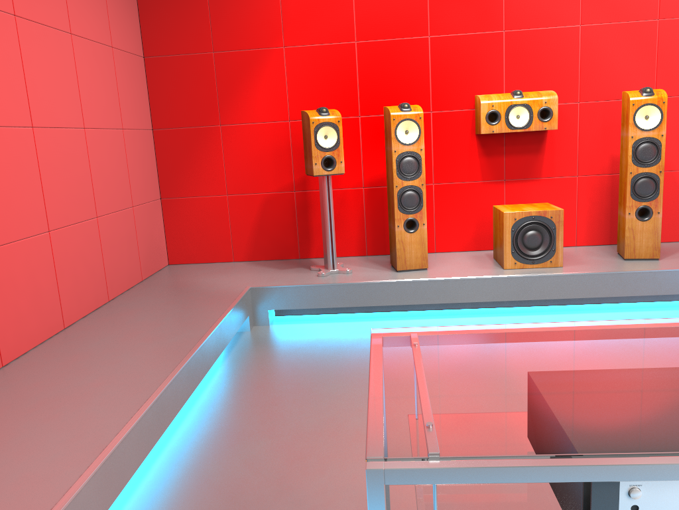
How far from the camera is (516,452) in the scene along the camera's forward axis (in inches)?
31.1

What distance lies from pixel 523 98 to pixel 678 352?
303cm

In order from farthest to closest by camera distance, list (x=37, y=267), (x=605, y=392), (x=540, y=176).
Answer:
(x=540, y=176)
(x=37, y=267)
(x=605, y=392)

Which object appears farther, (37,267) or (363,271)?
(363,271)

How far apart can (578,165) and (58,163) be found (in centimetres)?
329

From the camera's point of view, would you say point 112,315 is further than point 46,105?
Yes

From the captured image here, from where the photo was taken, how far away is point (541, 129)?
151 inches

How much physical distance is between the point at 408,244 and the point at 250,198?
4.17ft

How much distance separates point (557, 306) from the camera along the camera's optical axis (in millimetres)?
3682

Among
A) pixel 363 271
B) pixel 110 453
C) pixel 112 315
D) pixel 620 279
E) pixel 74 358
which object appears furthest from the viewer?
pixel 363 271

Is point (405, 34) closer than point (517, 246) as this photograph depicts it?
No

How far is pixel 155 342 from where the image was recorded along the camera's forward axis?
2685 mm

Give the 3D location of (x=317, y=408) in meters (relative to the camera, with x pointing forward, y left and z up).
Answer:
(2.50, 0.09, -0.65)

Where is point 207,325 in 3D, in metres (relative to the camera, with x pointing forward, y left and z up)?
(2.91, 0.65, -0.35)

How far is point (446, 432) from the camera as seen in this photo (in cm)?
85

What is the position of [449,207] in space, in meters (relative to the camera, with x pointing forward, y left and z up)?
(4.22, -0.79, 0.34)

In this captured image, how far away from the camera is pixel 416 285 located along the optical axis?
3537 mm

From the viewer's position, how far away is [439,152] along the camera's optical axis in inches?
163

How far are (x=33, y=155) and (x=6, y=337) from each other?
0.86 meters

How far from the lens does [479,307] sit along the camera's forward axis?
374cm

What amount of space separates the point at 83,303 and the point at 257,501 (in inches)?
70.8

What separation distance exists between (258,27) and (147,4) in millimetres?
788

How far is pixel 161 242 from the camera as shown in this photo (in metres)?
4.33
